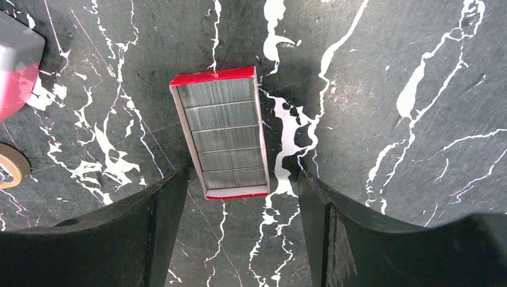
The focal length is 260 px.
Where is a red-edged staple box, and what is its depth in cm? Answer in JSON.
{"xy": [215, 95], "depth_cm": 11.7}
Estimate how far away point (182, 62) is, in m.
0.12
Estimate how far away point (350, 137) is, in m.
0.14
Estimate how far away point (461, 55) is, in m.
0.11
